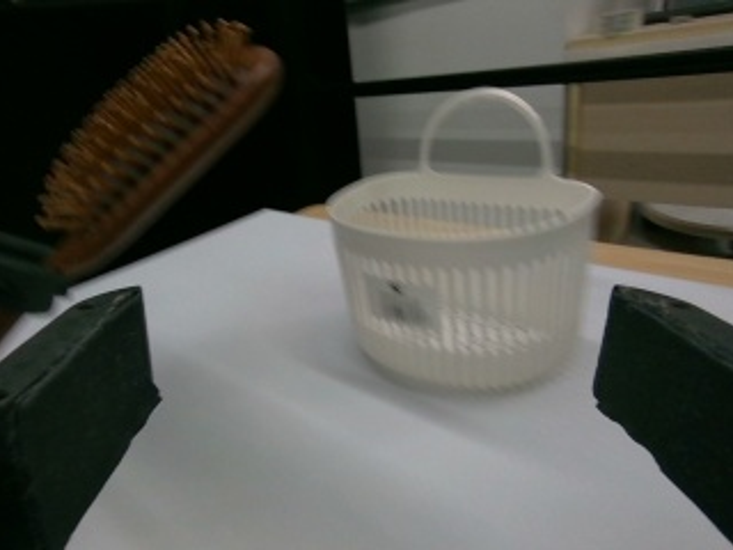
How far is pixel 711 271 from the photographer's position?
43.2cm

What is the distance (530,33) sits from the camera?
1322 millimetres

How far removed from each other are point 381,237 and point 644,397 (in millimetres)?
188

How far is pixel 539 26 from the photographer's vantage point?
130.5 cm

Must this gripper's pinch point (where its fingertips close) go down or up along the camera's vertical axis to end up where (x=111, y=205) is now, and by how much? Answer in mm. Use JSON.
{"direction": "up", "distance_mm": 35}

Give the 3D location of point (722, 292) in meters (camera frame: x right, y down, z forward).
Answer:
(0.246, 0.012, 0.362)

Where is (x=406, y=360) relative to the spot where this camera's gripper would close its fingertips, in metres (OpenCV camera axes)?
(0.023, 0.045, 0.187)

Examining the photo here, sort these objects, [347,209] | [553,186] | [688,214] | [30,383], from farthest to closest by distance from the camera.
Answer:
[688,214]
[347,209]
[553,186]
[30,383]

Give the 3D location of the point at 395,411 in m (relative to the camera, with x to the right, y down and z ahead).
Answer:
(0.016, 0.078, 0.287)

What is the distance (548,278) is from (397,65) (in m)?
1.50

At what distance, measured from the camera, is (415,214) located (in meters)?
0.38

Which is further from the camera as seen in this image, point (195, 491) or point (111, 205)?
point (195, 491)

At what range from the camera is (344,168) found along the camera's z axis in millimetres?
1608

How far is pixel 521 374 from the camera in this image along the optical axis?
286 mm

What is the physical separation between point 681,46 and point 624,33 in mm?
145

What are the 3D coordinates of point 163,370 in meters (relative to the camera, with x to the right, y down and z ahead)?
(-0.149, 0.070, 0.354)

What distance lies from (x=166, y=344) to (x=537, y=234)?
11.40 inches

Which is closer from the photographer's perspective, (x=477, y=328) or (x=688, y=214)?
(x=477, y=328)

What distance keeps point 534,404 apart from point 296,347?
0.544 feet

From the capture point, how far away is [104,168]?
7.78 inches

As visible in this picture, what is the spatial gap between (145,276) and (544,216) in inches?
16.30

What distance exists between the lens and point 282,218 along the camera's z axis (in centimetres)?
65.1

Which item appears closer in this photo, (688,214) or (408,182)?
(408,182)

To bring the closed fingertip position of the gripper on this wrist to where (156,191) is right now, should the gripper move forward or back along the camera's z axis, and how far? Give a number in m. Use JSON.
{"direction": "forward", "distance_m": 0.084}

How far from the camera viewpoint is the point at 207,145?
20.0 cm

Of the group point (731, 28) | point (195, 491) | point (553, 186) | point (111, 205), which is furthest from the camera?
point (731, 28)

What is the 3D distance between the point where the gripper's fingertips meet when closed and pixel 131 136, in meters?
0.15
